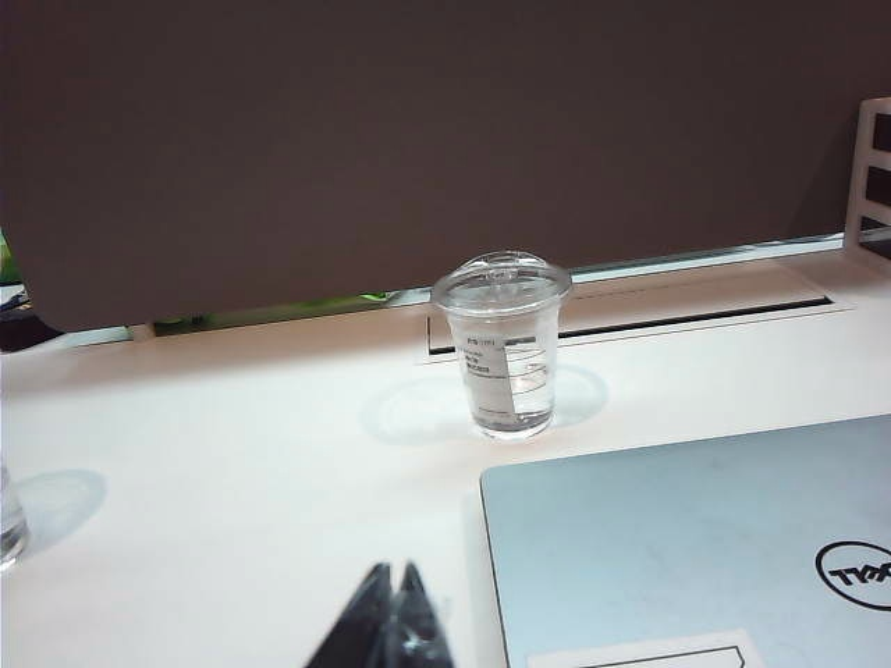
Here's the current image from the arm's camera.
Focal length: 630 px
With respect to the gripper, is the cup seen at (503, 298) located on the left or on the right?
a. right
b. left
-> a.
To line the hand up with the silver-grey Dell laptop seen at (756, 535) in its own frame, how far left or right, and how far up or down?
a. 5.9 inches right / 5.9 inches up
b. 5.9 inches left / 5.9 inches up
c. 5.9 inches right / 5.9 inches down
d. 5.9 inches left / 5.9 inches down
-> c.
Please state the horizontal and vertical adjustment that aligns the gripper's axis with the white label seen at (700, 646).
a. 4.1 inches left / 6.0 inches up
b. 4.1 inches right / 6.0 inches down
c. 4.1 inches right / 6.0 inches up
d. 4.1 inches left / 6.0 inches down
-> b.
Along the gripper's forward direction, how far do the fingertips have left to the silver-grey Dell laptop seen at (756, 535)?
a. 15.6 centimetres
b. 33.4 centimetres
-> a.
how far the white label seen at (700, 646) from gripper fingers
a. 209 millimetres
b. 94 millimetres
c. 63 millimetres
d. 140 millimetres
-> a.
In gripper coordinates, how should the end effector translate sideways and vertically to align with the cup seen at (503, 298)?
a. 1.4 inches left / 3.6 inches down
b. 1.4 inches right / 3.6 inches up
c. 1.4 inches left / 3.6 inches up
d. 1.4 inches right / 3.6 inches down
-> d.
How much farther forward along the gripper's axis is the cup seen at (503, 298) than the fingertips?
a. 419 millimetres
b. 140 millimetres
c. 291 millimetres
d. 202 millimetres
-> c.
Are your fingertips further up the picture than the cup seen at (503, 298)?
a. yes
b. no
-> b.
